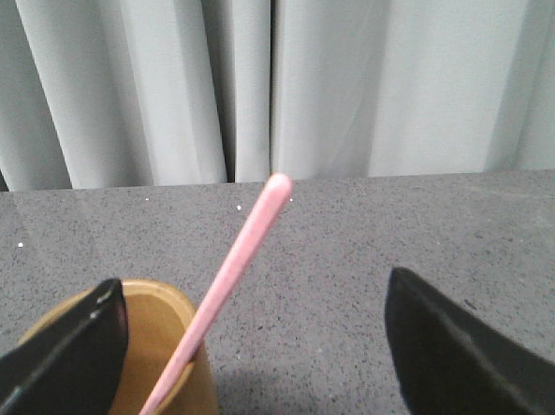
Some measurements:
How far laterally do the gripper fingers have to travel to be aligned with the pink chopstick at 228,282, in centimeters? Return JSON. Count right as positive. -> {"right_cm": -1.2}
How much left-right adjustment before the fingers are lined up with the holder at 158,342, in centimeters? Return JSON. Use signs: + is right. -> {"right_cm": -5.2}
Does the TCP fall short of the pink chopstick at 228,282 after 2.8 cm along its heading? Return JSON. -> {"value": true}
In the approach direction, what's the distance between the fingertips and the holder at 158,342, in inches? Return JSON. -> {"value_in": 3.8}
